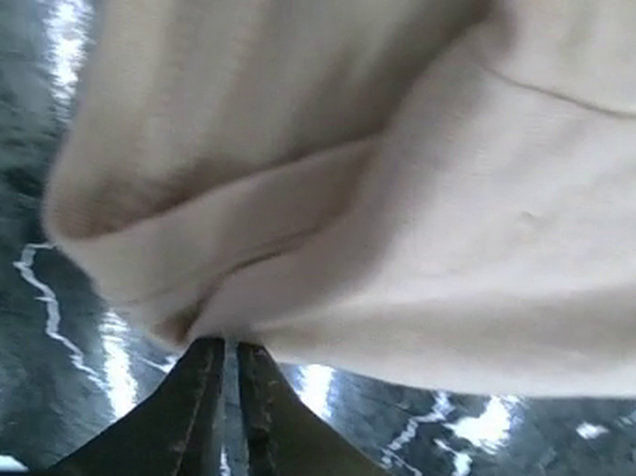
the cloth seen at 454,101 left or right of hand = right
the cloth seen at 454,101 depth value (inches) = 4.1
